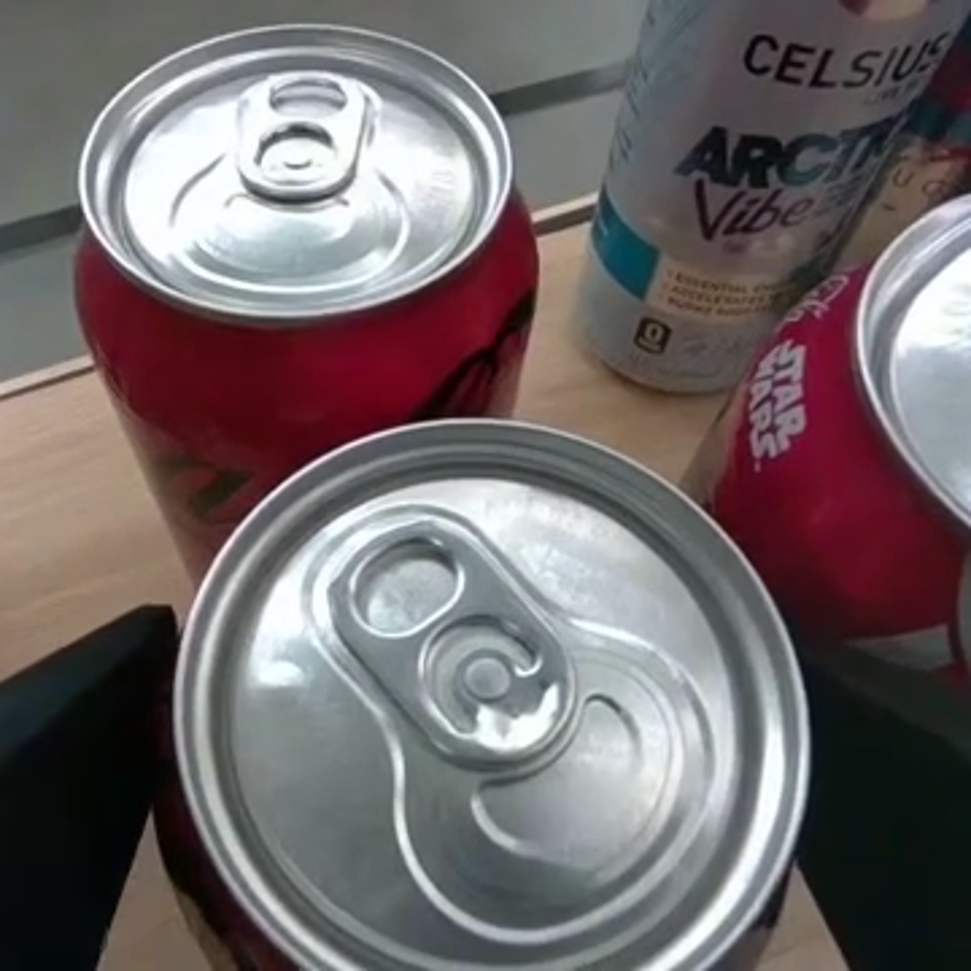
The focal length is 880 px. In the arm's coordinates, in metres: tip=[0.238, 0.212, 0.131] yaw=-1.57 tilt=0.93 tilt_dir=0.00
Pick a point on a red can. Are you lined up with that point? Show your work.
Red can: at (489, 672)
Where the gripper would land if lowered straight down: (455, 645)
Gap right in the picture ≈ -0.001 m
Gap up in the picture ≈ -0.016 m
Picture right, in the arm's axes = (cos(yaw), sin(yaw)) = (cos(-1.57), sin(-1.57)) = (0.001, -1.000)
Picture up, in the arm's axes = (-sin(yaw), cos(yaw)) = (1.000, 0.001)
Move = gap right * picture right + gap up * picture up = -0.001 * (0.001, -1.000) + (-0.016) * (1.000, 0.001) = (-0.016, 0.001) m
New position = tip + move = (0.238, 0.212) + (-0.016, 0.001) = (0.222, 0.213) m
Distance to move = sqrt((-0.016)^2 + 0.001^2) = 0.016 m
Lined up (within 0.02 m)? 0.016 < 0.02, so yes
